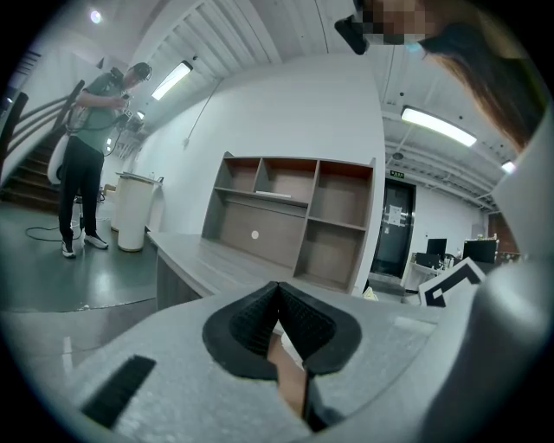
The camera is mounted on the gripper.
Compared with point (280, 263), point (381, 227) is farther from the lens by two hundred four centimetres.
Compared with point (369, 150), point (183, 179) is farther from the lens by fifty-seven centimetres.
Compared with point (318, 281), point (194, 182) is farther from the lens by fifty-four centimetres.
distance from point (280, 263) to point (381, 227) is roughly three hundred twenty-six centimetres
